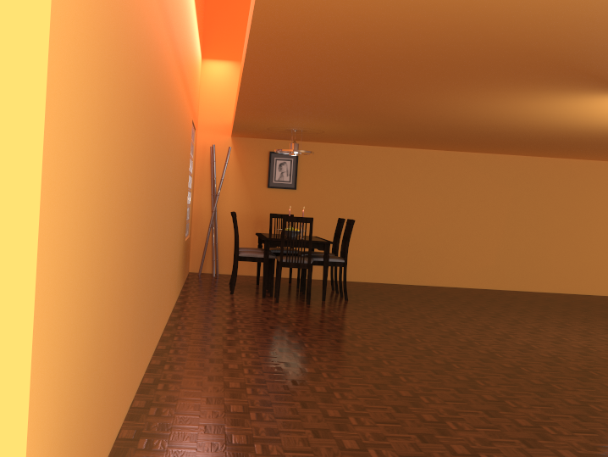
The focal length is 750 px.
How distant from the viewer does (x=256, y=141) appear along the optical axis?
9.33 m

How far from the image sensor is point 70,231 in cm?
163

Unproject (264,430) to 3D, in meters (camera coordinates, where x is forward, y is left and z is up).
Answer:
(2.95, 0.16, -0.79)

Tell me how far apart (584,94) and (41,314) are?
4.34m

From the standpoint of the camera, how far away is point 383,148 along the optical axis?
9.51 metres

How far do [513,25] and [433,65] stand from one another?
97 centimetres

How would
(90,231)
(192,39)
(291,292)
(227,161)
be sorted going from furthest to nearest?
(227,161) → (291,292) → (192,39) → (90,231)

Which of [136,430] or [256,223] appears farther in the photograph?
[256,223]

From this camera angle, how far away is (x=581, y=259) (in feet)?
32.3

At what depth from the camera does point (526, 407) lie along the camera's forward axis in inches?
144

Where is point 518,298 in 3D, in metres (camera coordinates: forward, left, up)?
(8.86, -2.47, -0.80)

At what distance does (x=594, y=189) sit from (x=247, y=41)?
283 inches

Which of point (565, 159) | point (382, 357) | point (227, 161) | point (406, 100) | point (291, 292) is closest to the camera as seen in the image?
point (382, 357)

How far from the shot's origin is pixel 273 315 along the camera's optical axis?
6.06 meters

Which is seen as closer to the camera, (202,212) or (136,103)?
(136,103)

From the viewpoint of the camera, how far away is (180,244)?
6.70m

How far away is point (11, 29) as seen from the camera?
131cm

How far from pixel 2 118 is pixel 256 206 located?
8.04m

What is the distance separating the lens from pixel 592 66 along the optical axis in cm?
405

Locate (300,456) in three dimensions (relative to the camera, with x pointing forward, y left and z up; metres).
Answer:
(2.67, 0.01, -0.81)

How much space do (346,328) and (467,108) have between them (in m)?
1.91

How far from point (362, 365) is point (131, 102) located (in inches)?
93.2
